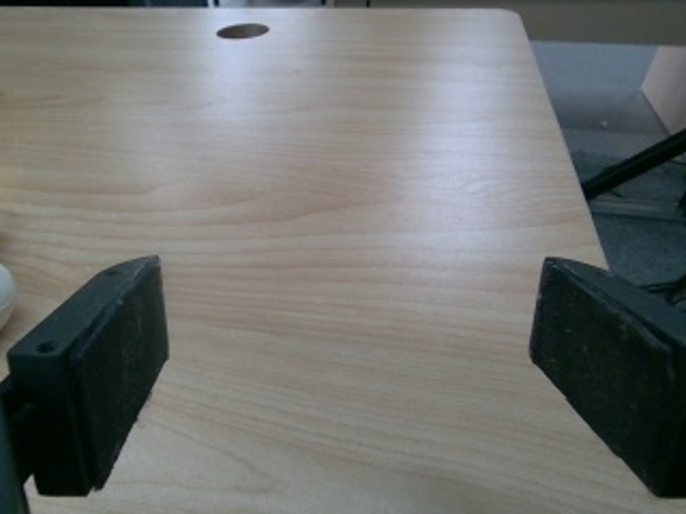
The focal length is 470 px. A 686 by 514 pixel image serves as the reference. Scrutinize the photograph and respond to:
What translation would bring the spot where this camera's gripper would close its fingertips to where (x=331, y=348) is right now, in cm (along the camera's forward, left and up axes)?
(4.1, 0.5, -2.4)

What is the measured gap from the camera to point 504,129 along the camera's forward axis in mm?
268

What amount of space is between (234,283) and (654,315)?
5.38 inches

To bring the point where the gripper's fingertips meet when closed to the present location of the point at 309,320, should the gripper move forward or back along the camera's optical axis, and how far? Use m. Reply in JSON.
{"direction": "forward", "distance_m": 0.050}

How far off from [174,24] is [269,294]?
41.6 cm

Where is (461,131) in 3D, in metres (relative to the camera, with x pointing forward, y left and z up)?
(0.267, -0.066, 0.070)

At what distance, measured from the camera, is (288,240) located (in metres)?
0.196

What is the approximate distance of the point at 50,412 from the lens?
6.0cm

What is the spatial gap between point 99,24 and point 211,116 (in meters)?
0.307

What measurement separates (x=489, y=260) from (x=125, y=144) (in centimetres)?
21.0

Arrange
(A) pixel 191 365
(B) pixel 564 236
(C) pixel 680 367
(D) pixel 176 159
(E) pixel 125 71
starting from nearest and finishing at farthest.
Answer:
(C) pixel 680 367 < (A) pixel 191 365 < (B) pixel 564 236 < (D) pixel 176 159 < (E) pixel 125 71

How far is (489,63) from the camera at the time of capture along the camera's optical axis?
0.349 meters

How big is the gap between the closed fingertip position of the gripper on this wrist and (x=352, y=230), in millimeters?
90

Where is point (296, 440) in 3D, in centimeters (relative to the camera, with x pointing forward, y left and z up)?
(13.1, 1.3, -5.2)

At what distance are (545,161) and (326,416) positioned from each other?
17.7 centimetres

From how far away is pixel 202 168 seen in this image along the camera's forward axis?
0.242 meters

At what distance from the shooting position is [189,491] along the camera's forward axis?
119mm

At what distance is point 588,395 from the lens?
0.270 feet

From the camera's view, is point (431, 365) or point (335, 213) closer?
point (431, 365)

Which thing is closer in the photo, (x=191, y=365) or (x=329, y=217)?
(x=191, y=365)

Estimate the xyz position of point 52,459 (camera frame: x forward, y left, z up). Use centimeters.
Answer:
(6.2, 4.1, -2.8)

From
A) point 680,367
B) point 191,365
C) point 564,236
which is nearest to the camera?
point 680,367

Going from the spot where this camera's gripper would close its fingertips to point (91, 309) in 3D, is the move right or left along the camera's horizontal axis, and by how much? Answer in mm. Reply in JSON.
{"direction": "left", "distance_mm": 41}

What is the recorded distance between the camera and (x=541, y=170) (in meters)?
0.235

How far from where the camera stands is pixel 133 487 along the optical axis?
0.394 ft

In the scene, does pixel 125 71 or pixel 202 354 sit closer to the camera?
pixel 202 354

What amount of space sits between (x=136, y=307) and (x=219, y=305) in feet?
0.295
